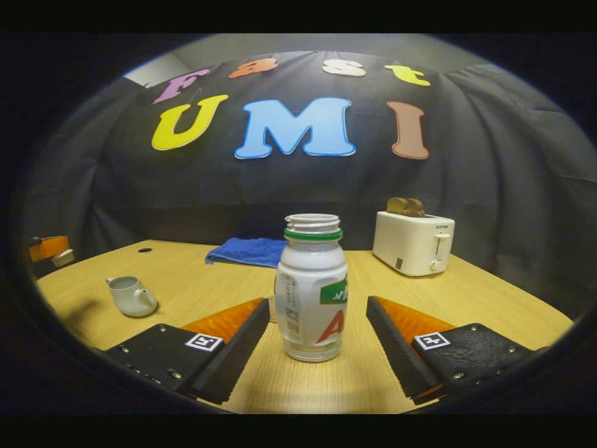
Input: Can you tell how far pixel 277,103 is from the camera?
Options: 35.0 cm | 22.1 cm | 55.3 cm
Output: 55.3 cm
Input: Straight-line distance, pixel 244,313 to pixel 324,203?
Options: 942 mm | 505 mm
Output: 505 mm
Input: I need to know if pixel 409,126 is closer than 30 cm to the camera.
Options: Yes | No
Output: No
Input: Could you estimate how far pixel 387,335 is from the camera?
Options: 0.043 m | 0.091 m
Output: 0.091 m
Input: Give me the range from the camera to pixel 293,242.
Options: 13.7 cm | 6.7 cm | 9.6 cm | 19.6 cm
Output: 13.7 cm
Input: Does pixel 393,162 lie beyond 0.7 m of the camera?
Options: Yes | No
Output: No
